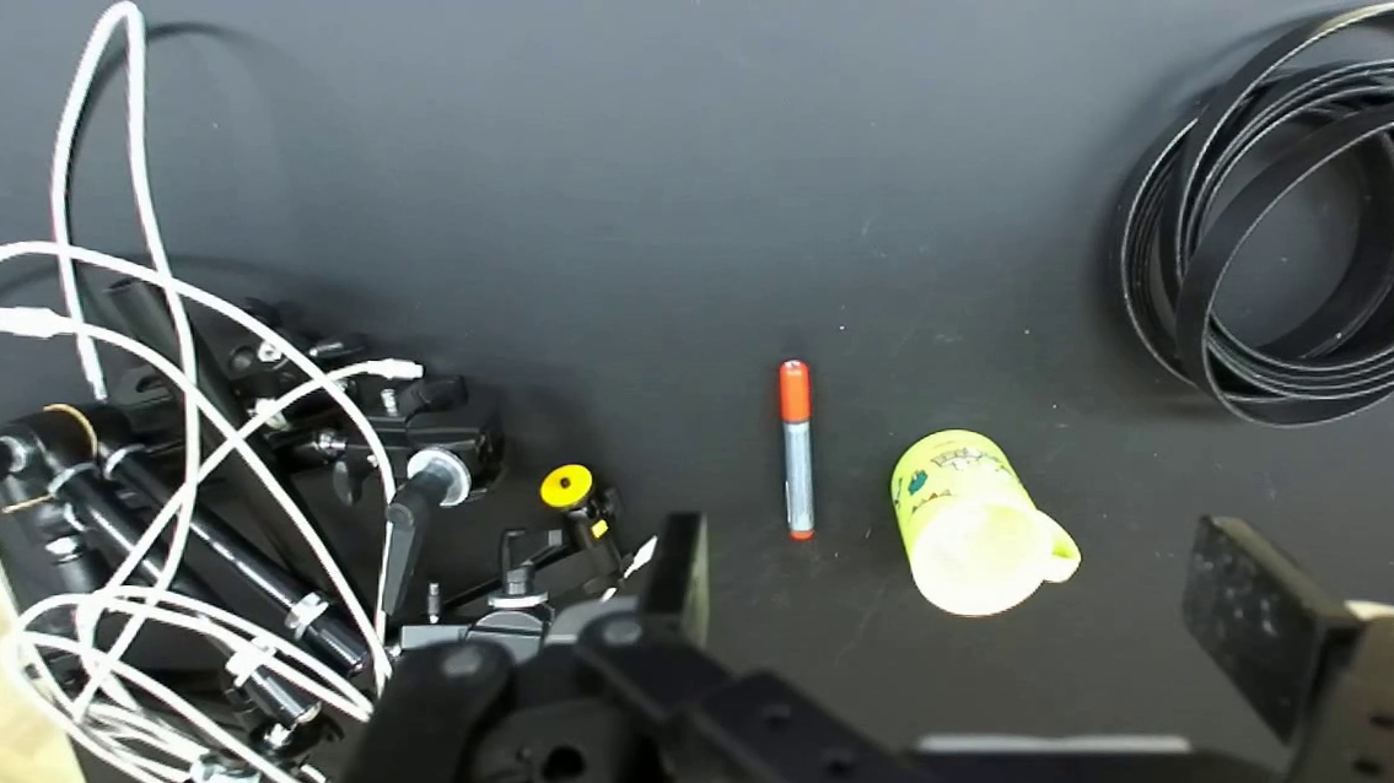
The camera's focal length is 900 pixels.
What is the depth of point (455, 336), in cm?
57.1
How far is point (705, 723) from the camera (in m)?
0.09
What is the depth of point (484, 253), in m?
0.55
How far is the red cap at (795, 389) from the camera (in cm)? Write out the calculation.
Real size ≈ 4.1 cm
Opposite edges: (795, 360), (795, 421)
Size in pixels = 421 − 360 = 61 px
Distance from the camera = focal length × real size ÷ size in pixels = 900 × 4.1 ÷ 61 = 60.5 cm
